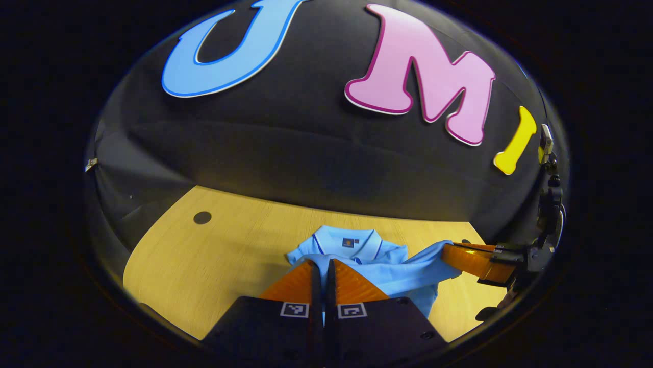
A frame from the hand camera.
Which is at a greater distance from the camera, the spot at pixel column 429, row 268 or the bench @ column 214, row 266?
The bench @ column 214, row 266.
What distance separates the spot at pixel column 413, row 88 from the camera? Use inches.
7.9 inches.
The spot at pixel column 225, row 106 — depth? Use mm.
215 millimetres.
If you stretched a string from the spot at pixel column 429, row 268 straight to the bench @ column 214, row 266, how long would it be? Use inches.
14.2 inches.
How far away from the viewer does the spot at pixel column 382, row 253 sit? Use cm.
35.5 centimetres.
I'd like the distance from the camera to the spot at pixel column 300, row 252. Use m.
0.322 metres.
